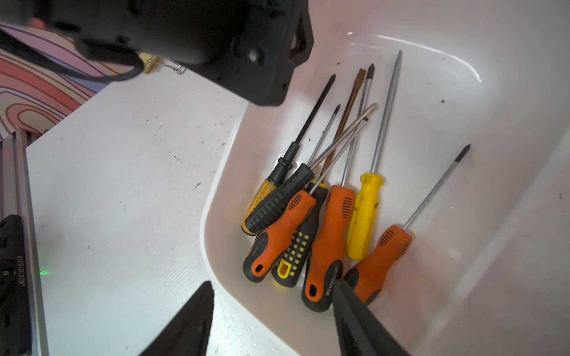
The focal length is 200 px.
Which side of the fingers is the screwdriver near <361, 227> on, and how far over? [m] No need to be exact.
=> It comes to 0.07 metres right.
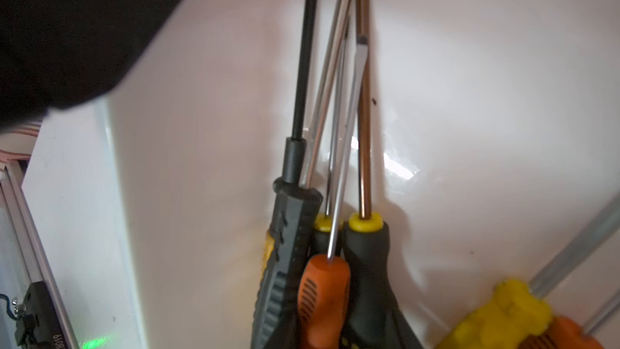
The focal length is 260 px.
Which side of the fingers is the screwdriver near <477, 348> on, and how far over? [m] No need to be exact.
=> It comes to 0.05 metres right.
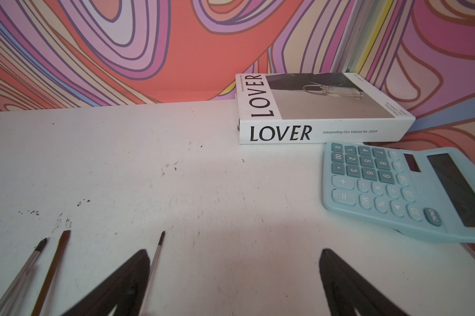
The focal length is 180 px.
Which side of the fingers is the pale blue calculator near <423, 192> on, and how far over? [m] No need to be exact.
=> It comes to 0.20 metres right.
